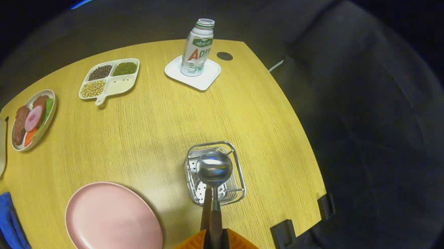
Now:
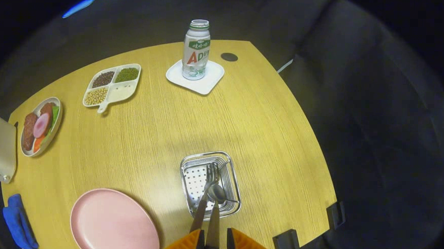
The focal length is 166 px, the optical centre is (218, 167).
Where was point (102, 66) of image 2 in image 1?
[100, 59]
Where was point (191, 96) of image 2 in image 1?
[189, 91]
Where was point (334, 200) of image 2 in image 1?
[323, 192]
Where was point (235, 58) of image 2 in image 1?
[230, 57]
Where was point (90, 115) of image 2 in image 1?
[86, 107]
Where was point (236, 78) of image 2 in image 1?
[231, 76]
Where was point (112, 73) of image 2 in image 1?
[110, 67]
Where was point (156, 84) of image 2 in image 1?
[155, 79]
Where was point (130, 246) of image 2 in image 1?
[131, 244]
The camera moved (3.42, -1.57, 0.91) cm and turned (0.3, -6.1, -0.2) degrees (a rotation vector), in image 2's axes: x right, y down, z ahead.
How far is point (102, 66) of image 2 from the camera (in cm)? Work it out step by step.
In image 1: (100, 59)
Lens distortion: too large to triangulate
Depth ~ 35.5 cm
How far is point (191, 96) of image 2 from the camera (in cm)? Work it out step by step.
In image 1: (189, 91)
Lens distortion: too large to triangulate
Depth ~ 36.9 cm
